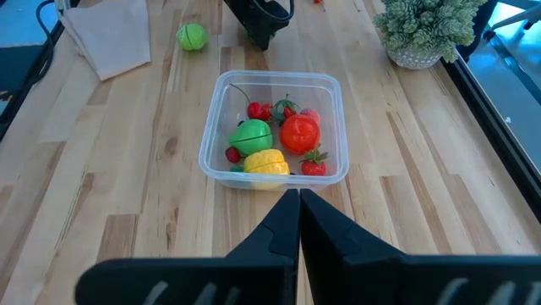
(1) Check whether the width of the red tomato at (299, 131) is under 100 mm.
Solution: yes
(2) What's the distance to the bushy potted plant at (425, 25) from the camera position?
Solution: 401 mm
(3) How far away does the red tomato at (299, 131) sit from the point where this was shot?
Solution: 362 mm
